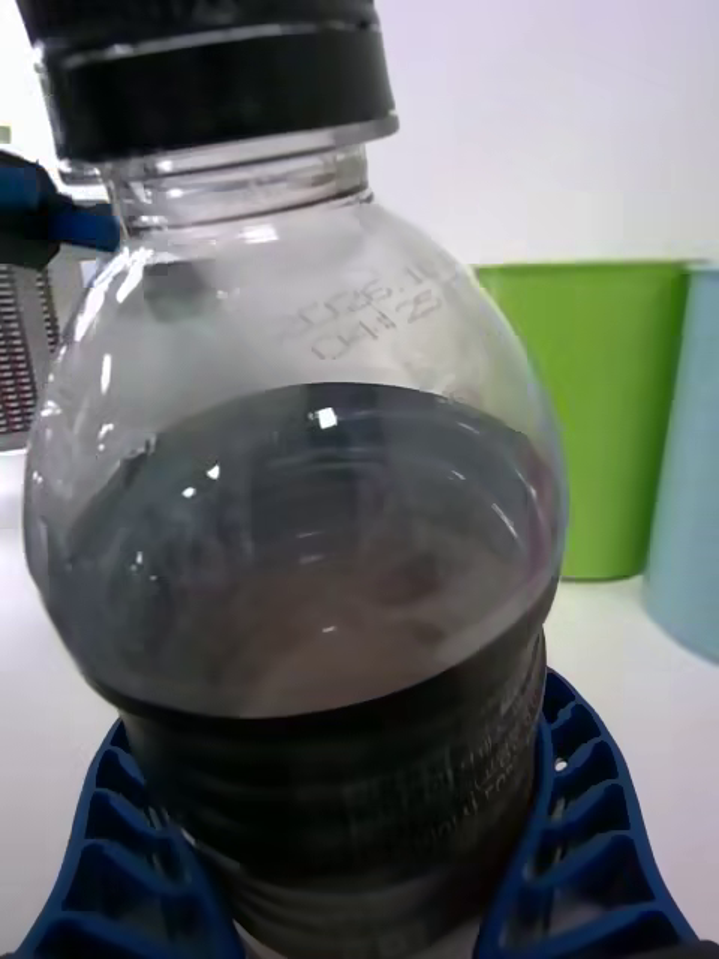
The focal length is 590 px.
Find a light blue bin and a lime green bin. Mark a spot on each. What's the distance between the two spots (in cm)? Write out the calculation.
Light blue bin: at (682, 574), depth ~ 35.4 cm
Lime green bin: at (607, 354), depth ~ 37.1 cm
Gap in the image plane ~ 14.2 cm
Depth gap = 37.1 - 35.4 = 1.7 cm
Distance = sqrt(gap in the image plane**2 + depth gap**2) = sqrt(14.2**2 + 1.7**2) = 14.3 cm
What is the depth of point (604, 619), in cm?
38.7
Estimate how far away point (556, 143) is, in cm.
58.0
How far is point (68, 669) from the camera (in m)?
0.346
